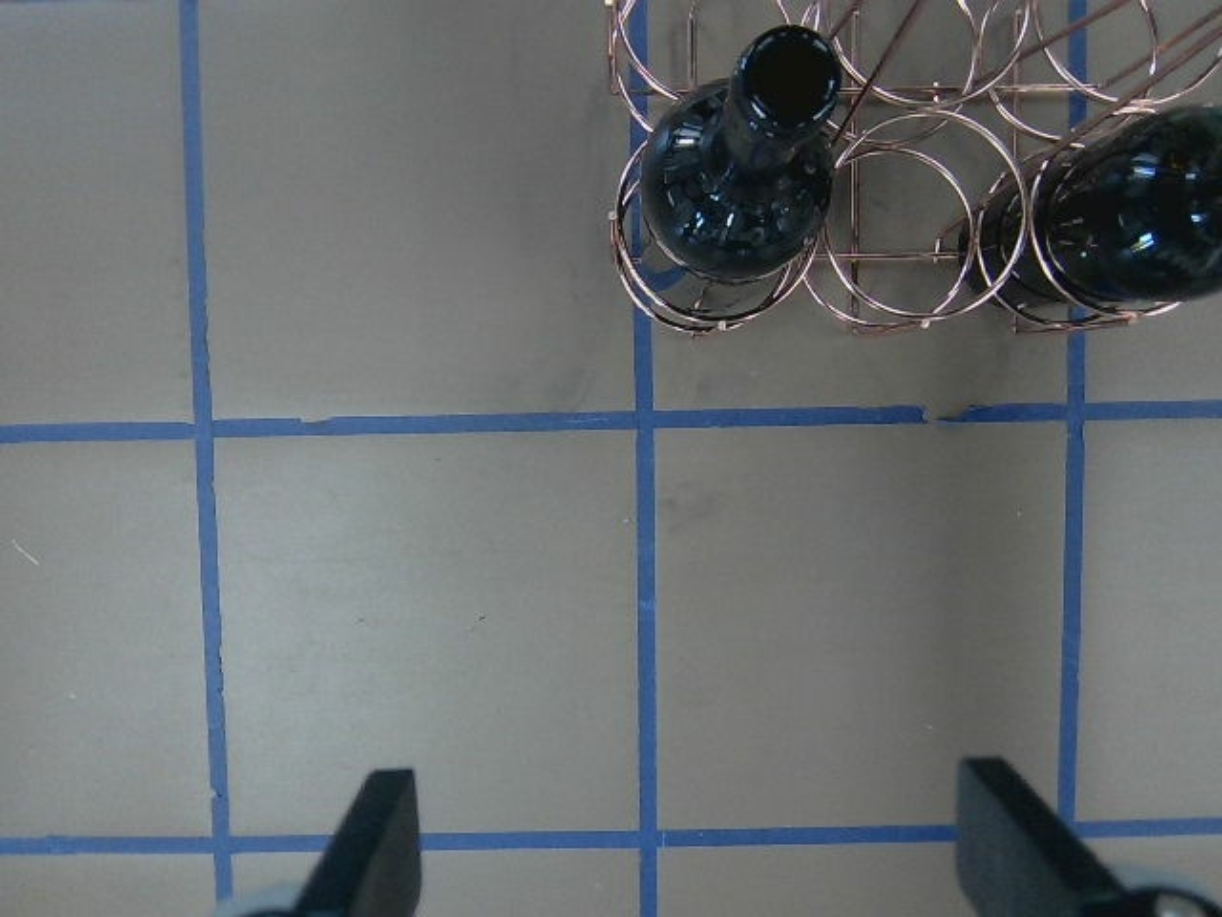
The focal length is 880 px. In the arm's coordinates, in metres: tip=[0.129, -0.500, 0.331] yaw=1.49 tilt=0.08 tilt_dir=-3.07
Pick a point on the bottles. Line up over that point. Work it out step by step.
Bottles: pixel (736, 191)
Spot straight below the gripper: (647, 555)
Error right in the picture: about 0.029 m
Error up in the picture: about 0.147 m
Picture right, in the arm's axes = (cos(yaw), sin(yaw)) = (cos(1.49), sin(1.49)) = (0.081, 0.997)
Picture up, in the arm's axes = (-sin(yaw), cos(yaw)) = (-0.997, 0.081)
Move = error right * picture right + error up * picture up = 0.029 * (0.081, 0.997) + 0.147 * (-0.997, 0.081) = (-0.144, 0.041) m
New position = tip + move = (0.129, -0.500) + (-0.144, 0.041) = (-0.015, -0.459) m
Distance to move = sqrt((-0.144)^2 + 0.041^2) = 0.150 m
Lined up to begin with (within 0.02 m)? 0.150 >= 0.02, so no
